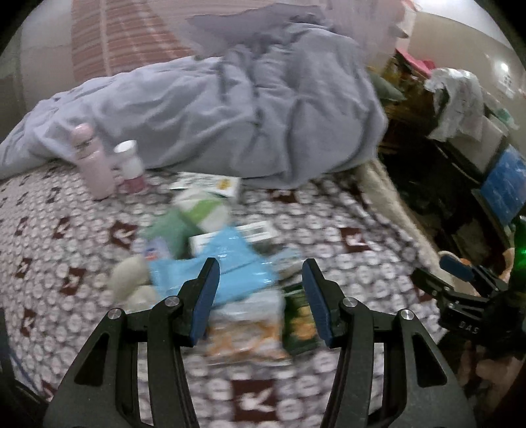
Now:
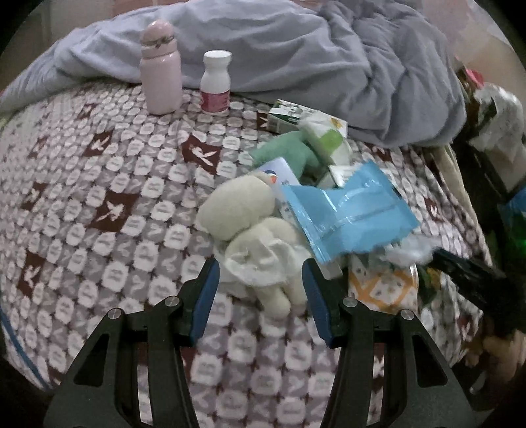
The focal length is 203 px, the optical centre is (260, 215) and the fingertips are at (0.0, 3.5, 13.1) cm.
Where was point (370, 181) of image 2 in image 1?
[218, 248]
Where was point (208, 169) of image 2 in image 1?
[126, 247]
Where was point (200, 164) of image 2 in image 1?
[120, 244]
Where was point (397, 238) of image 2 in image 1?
[242, 294]
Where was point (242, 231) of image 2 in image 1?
[130, 295]
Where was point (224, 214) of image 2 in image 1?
[120, 285]
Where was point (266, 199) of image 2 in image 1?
[143, 272]
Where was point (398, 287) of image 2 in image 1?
[255, 337]
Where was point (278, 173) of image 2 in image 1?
[159, 248]
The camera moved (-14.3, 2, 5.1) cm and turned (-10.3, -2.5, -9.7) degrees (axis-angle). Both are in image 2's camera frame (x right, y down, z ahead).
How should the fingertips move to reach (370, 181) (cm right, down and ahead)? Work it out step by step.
Match in image 1: (218, 248)
Lens distortion: too large to triangulate
Estimated depth ~ 17.6 cm
Right of the camera ~ 10.8 cm
Down from the camera ~ -3.3 cm
From the fingertips = (right, down, depth) - fingertips = (10.8, -3.3, 17.6) - (0.0, 3.5, 13.1) = (10.8, -6.8, 4.5) cm
Between the fingers? no
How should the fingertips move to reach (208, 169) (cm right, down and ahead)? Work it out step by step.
Match in image 1: (126, 247)
Lens distortion: too large to triangulate
Estimated depth ~ 23.0 cm
Right of the camera ~ -6.1 cm
Down from the camera ~ -5.3 cm
From the fingertips = (right, down, depth) - fingertips = (-6.1, -5.3, 23.0) - (0.0, 3.5, 13.1) = (-6.1, -8.8, 9.9) cm
Between the fingers? no
